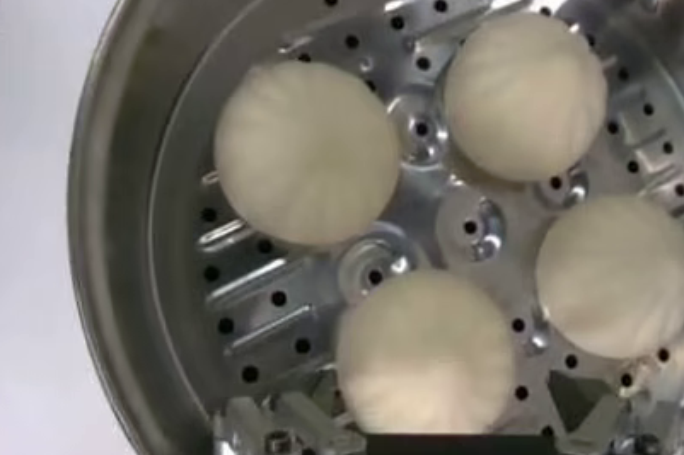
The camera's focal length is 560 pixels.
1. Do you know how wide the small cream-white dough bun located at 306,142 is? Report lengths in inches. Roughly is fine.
3 inches.
